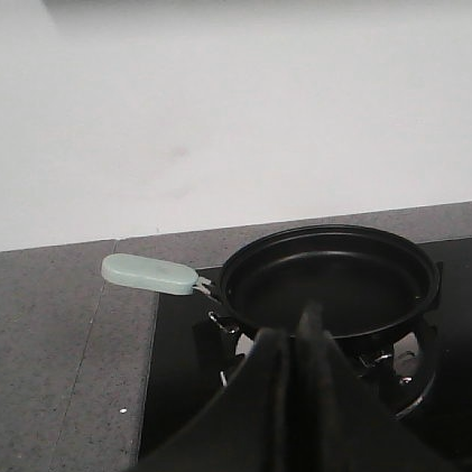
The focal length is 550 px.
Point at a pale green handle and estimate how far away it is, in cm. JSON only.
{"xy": [126, 269], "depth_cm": 37.8}
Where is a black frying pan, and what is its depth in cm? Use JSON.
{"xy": [372, 280], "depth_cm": 45.0}
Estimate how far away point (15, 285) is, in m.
0.590
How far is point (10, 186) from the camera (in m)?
0.624
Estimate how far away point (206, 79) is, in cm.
60.1
